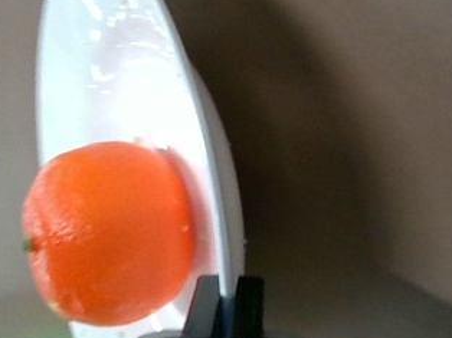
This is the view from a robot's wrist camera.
**Question:** Within the frame, could more equal-width items be lined up side by side to the left of the plate at pixel (117, 78) than to its right?
a) yes
b) no
**Answer:** b) no

**Question:** Sorting detections by x descending, would the orange at pixel (108, 225) come before or after an object sitting exactly at the image centre?
a) before
b) after
**Answer:** b) after

